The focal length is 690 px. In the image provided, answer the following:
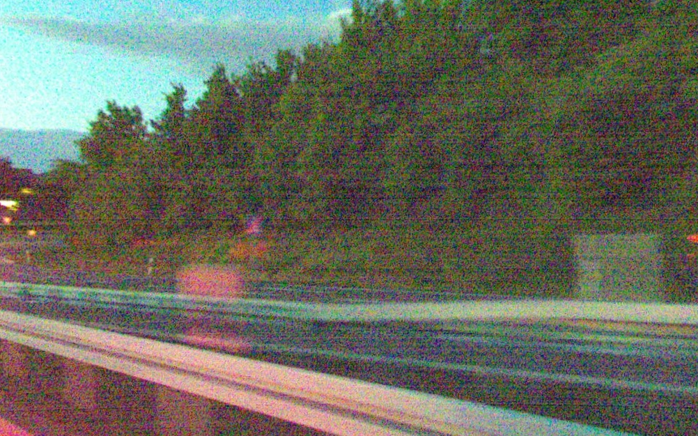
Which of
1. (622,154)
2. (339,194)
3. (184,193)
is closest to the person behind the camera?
(622,154)

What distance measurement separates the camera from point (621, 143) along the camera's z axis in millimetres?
22967

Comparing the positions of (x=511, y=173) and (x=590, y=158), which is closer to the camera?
(x=590, y=158)

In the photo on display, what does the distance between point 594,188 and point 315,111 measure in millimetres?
24939

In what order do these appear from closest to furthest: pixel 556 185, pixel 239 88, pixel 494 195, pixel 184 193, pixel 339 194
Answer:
pixel 556 185, pixel 494 195, pixel 339 194, pixel 184 193, pixel 239 88

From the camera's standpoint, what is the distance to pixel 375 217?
106ft

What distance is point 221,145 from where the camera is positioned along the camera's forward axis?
49.5 m

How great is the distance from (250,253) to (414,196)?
33.9ft

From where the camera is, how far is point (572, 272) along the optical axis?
21.6 meters

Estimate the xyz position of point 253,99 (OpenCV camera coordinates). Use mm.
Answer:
(-6756, -8283, 50779)

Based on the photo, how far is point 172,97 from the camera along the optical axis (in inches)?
2463

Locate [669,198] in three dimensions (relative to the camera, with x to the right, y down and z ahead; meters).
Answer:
(10.69, -0.64, 22.32)

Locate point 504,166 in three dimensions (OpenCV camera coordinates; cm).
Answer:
(660, -215, 2896)

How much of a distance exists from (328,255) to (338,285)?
201 inches

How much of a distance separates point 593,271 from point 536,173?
29.9 feet

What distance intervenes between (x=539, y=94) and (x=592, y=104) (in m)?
5.60

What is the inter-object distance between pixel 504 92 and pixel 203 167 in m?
20.4

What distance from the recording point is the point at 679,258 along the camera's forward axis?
19541 millimetres

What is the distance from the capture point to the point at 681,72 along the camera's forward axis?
24040mm

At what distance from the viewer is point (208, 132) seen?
48.9 m

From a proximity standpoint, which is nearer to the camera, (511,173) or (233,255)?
(511,173)

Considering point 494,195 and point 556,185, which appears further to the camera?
point 494,195

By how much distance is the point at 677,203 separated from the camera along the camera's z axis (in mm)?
21855
